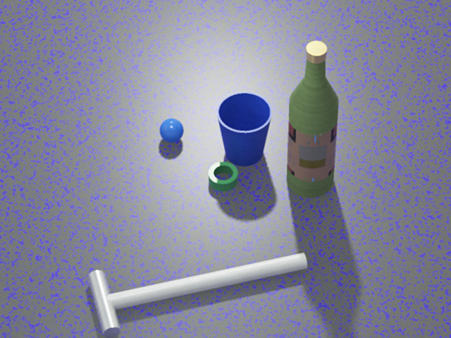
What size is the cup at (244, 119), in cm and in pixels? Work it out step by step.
True size ~ 12.0 cm
Opposite edges: (244, 91), (244, 165)
Size in pixels = 165 - 91 = 74 px
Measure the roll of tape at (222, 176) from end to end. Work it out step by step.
True size ~ 4.6 cm
Opposite edges: (208, 176), (237, 176)
Size in pixels = 237 - 208 = 29 px
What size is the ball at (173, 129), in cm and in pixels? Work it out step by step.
True size ~ 3.9 cm
Opposite edges: (160, 134), (183, 126)
Size in pixels = sqrt((183 - 160)**2 + (134 - 126)**2) = 24 px
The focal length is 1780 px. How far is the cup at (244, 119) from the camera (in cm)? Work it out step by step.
Depth = focal length * true size / size in pixels = 1780 * 12.0 / 74 = 288.6 cm
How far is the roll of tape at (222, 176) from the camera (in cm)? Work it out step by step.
Depth = focal length * true size / size in pixels = 1780 * 4.6 / 29 = 282.3 cm
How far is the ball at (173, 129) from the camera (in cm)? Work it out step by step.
Depth = focal length * true size / size in pixels = 1780 * 3.9 / 24 = 289.2 cm
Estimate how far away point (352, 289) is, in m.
2.724
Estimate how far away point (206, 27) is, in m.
3.096
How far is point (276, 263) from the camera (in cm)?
272.6
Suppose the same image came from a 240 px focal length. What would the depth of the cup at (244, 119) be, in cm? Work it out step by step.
Depth = focal length * true size / size in pixels = 240 * 12.0 / 74 = 38.9 cm
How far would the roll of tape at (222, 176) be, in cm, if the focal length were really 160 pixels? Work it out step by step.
Depth = focal length * true size / size in pixels = 160 * 4.6 / 29 = 25.4 cm
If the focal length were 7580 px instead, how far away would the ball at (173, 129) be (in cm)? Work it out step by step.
Depth = focal length * true size / size in pixels = 7580 * 3.9 / 24 = 1231.8 cm
